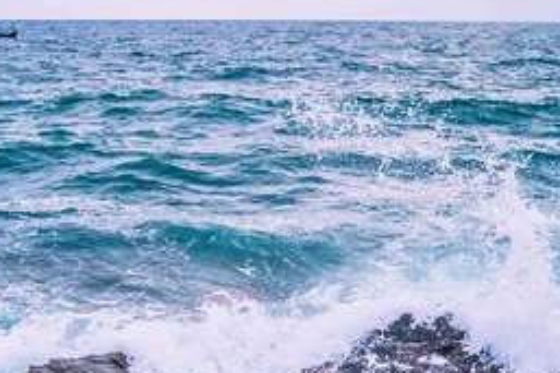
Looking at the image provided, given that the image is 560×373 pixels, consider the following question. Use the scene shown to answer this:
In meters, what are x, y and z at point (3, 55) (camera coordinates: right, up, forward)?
(-20.92, 9.81, 43.51)

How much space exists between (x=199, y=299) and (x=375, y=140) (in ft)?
35.4

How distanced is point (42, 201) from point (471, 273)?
8.15 meters

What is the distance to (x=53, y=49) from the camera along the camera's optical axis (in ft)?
167

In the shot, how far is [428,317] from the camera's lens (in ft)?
22.7

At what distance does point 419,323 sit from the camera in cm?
681

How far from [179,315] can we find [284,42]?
180 feet

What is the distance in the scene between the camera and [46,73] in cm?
3253

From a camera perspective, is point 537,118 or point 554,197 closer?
point 554,197

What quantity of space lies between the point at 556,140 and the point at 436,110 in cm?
469

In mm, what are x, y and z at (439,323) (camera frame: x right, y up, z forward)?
(1730, -1543, 6793)

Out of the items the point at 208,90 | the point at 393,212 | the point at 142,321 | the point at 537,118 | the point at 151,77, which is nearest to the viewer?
the point at 142,321

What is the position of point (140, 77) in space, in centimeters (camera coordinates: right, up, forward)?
(-726, 553, 3040)

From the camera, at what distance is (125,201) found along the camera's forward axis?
39.3 ft

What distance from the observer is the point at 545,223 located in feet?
37.0

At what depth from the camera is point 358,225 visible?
1085 cm

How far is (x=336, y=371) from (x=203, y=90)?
20978 mm

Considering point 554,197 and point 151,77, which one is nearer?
point 554,197

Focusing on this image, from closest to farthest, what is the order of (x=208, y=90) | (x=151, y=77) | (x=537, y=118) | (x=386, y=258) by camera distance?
1. (x=386, y=258)
2. (x=537, y=118)
3. (x=208, y=90)
4. (x=151, y=77)

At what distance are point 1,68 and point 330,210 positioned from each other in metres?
29.6

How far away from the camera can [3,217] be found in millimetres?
10738

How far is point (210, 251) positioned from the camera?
31.2ft

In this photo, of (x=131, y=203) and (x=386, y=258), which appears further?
(x=131, y=203)
